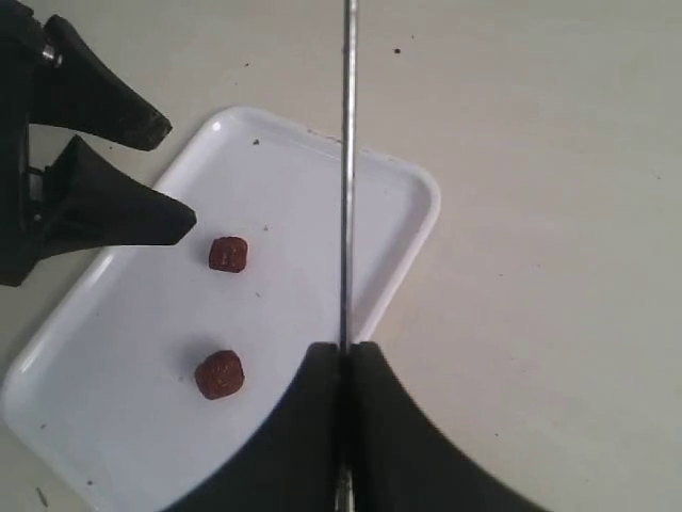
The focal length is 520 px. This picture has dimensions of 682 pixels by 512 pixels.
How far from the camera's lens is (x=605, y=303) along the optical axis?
0.916 feet

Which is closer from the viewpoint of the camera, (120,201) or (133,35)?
(120,201)

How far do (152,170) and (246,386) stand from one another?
19.1cm

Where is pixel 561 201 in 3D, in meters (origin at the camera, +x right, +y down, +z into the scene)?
(0.131, -0.020, 0.313)

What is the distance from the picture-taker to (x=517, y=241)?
12.08 inches

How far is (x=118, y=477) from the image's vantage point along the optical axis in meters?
0.295

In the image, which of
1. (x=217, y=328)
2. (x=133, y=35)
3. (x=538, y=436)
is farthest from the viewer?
(x=133, y=35)

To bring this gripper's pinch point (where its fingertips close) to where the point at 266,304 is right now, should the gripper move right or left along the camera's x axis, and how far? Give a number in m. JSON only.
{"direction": "left", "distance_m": 0.046}

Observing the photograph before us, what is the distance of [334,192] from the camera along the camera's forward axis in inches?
13.85

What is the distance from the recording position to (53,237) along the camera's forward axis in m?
0.222

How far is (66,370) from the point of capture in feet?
1.096

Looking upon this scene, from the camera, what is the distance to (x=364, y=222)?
33.6cm

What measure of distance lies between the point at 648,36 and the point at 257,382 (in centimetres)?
33.9

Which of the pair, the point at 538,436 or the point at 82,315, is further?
the point at 82,315

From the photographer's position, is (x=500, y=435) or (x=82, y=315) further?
(x=82, y=315)

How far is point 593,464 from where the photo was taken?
0.247m

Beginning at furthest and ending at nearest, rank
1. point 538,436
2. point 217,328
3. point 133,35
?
1. point 133,35
2. point 217,328
3. point 538,436

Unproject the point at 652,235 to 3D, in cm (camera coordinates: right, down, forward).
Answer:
(17.2, 0.0, 29.1)

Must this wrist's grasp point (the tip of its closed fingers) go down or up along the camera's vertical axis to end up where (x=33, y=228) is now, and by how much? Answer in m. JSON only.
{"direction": "up", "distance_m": 0.036}

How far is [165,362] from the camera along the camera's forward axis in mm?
321

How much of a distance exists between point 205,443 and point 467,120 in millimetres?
259

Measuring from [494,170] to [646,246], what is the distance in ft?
0.310

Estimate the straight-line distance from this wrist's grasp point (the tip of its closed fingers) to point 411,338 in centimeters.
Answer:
18.0

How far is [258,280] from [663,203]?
24.0 centimetres

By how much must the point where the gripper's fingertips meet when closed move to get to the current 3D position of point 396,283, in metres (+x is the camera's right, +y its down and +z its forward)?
(0.032, -0.006, 0.184)

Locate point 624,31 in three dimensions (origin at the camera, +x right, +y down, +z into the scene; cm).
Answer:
(19.5, -13.9, 36.2)

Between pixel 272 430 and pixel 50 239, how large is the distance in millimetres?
181
